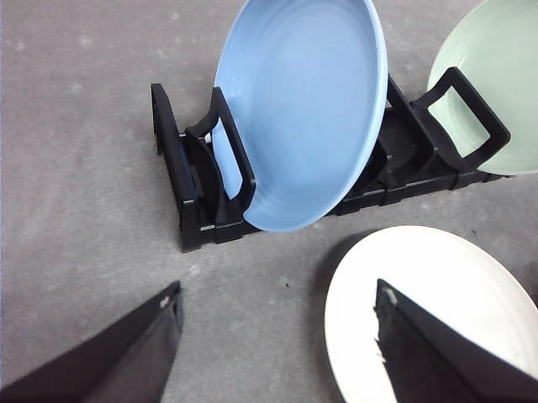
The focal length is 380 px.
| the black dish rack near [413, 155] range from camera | 395 millimetres. |
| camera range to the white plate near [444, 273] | 368 millimetres. |
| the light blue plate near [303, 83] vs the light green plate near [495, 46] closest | The light blue plate. |
